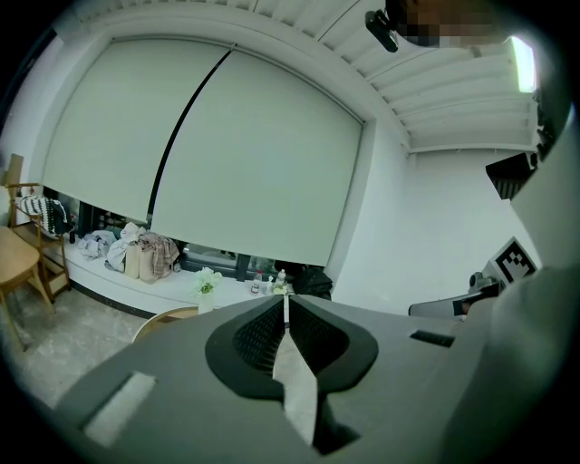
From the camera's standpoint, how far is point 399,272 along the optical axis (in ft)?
5.618

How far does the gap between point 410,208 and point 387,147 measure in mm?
1029

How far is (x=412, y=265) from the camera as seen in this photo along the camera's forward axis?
158.3cm

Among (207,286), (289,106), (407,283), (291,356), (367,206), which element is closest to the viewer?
(207,286)

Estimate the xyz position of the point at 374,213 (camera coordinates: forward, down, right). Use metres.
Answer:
(1.475, -0.193, 1.021)

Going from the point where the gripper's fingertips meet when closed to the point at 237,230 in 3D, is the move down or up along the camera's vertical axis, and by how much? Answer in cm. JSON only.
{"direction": "up", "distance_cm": 4.5}

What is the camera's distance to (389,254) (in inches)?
71.69

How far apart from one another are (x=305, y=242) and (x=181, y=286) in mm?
1133

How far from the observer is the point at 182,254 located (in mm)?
1119

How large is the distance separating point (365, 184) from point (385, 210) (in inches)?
21.57

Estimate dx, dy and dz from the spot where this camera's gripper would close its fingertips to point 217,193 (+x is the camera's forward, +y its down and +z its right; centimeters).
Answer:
(84.0, -32.7, -54.6)

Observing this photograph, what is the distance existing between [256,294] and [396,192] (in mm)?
2231

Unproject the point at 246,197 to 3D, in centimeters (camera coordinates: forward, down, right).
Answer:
(104.5, -25.9, -34.2)

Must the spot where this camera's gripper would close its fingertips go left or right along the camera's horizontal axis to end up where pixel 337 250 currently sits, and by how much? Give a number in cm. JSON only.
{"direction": "right", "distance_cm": 53.3}

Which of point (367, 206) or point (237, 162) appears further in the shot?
point (367, 206)

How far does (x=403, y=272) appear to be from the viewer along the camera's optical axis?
1.658 metres

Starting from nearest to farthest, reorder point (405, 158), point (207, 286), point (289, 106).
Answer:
point (207, 286) < point (289, 106) < point (405, 158)

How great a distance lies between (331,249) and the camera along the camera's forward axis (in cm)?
152.7

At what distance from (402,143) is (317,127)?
1688 mm

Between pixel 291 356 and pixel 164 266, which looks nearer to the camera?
pixel 164 266

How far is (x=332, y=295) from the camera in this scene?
54.59 inches

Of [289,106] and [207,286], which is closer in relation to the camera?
[207,286]

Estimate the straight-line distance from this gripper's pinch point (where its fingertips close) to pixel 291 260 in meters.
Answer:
1.238

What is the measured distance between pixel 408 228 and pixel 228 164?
2.492 m

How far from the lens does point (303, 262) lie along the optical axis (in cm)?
138.8

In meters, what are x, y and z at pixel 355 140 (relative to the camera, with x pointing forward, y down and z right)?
(1.443, -1.128, 0.836)

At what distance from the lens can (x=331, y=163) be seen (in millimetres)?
1335
